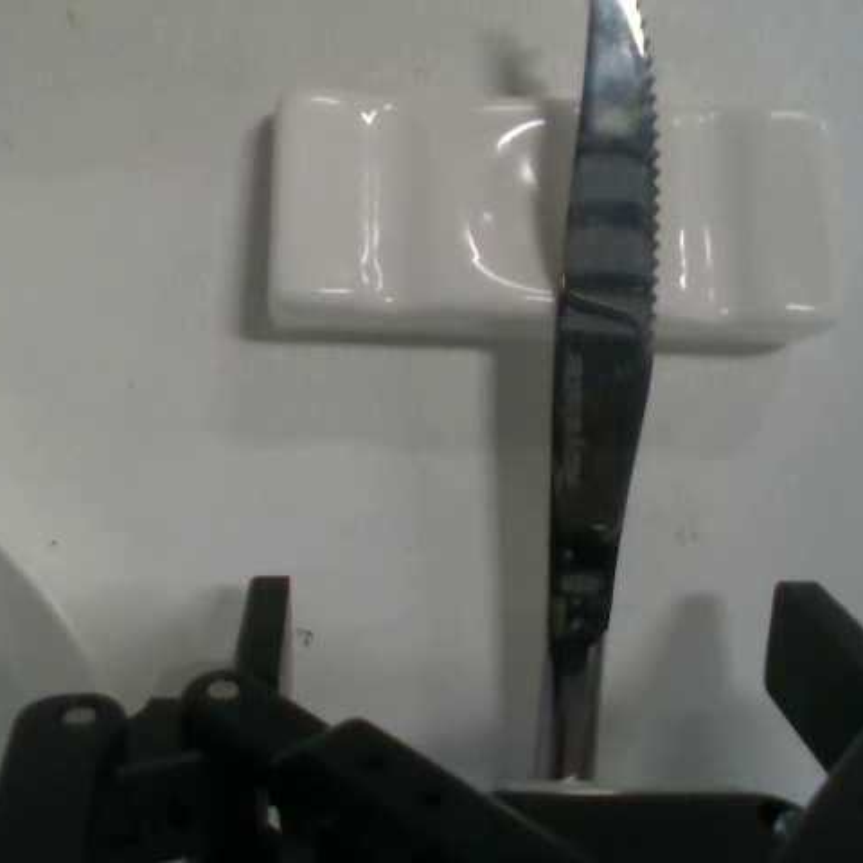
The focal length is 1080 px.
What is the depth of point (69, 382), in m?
0.209
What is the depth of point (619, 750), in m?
0.213
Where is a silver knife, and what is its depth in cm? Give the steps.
Location: (603, 364)
Endpoints: (553, 387), (648, 391)
Apparent size = √((648 - 553)² + (391 - 387)²) = 95 px
Actual size ≈ 1.8 cm
Distance from the camera = focal length × actual size / apparent size = 1080 × 1.8 / 95 = 20.5 cm
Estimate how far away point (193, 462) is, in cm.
21.0
